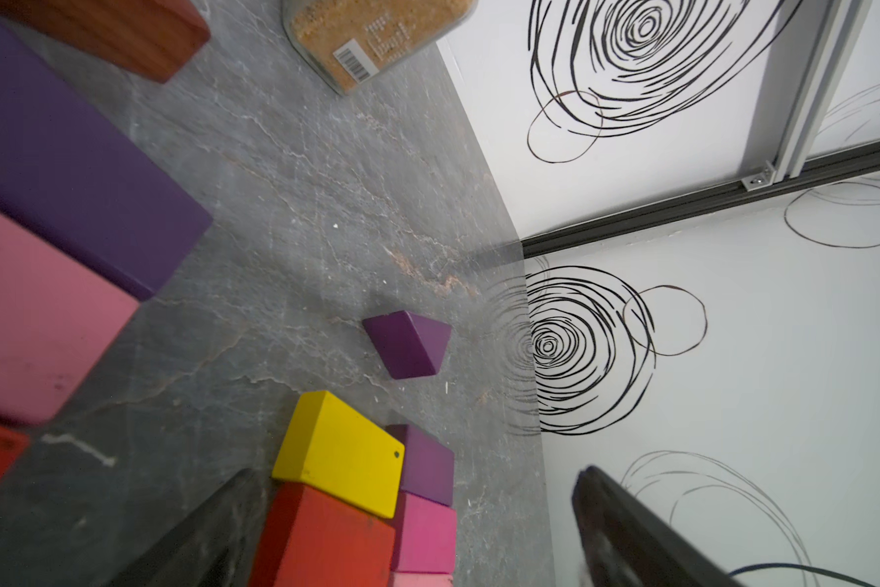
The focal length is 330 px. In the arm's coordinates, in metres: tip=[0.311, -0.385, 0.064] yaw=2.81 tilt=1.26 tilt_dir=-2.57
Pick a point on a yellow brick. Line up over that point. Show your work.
Yellow brick: pixel (338, 453)
Going straight down, the gripper lands at: (304, 473)
Gap right in the picture: about 0.016 m
Gap up in the picture: about 0.005 m
Picture right, in the arm's axes = (cos(yaw), sin(yaw)) = (cos(2.81), sin(2.81)) = (-0.946, 0.326)
Picture up, in the arm's axes = (-sin(yaw), cos(yaw)) = (-0.326, -0.946)
Move = gap right * picture right + gap up * picture up = 0.016 * (-0.946, 0.326) + 0.005 * (-0.326, -0.946) = (-0.017, 0.000) m
Goal = tip + move = (0.311, -0.385) + (-0.017, 0.000) = (0.294, -0.385) m
Length of the move = sqrt((-0.017)^2 + 0.000^2) = 0.017 m
Lined up to begin with (within 0.02 m)? 0.017 < 0.02, so yes
